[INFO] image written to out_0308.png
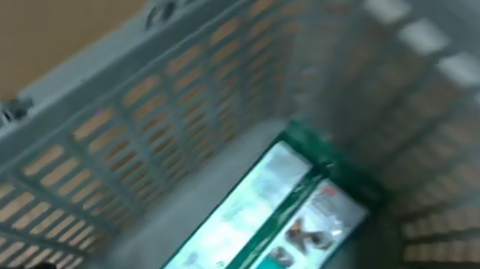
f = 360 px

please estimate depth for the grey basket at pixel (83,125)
21.5 cm
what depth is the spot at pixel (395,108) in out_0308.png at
32.2 cm
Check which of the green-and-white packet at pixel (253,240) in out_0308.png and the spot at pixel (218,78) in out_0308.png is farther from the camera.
the green-and-white packet at pixel (253,240) in out_0308.png
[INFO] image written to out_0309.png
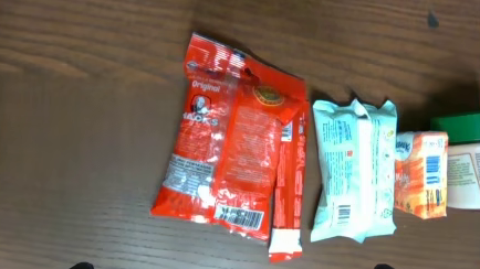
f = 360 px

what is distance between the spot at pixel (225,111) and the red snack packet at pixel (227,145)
2.9 cm
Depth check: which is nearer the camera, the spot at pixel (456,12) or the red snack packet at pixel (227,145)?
the red snack packet at pixel (227,145)
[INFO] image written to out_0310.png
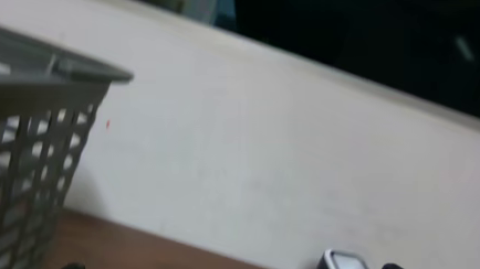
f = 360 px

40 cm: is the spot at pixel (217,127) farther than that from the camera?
yes
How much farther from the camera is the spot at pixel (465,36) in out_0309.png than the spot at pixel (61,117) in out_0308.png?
16.8 cm
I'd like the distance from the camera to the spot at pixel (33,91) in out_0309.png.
32.4 cm
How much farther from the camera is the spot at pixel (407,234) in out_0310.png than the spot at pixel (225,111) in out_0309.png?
34.8 cm
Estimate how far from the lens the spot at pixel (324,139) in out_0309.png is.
32.7 cm
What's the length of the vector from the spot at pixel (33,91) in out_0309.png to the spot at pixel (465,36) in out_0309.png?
41.8 cm
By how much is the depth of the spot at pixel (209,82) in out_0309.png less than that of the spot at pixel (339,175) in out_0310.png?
32.4 cm
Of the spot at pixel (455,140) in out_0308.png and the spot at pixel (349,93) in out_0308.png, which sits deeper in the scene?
the spot at pixel (349,93) in out_0308.png
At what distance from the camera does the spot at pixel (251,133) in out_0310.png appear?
61.9 cm
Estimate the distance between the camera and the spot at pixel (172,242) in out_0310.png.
63.1 cm
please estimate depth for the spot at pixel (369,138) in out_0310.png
62.4 cm
